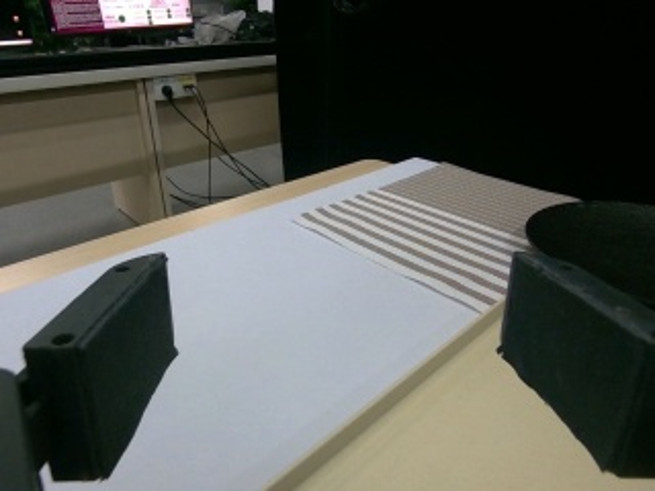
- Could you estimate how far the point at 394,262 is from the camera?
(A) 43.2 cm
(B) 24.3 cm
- (A)
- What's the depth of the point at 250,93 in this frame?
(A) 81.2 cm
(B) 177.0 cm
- (B)
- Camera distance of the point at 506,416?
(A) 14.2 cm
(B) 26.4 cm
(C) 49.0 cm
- (B)
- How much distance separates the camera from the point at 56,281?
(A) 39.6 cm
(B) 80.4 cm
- (A)
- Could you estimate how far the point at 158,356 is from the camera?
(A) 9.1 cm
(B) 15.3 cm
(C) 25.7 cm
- (A)
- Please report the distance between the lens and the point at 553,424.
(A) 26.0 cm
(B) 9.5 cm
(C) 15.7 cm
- (A)
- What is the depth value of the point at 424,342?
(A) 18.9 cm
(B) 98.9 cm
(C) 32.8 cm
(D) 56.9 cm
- (C)
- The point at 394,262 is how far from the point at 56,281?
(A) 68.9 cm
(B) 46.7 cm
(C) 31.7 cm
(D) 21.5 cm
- (C)
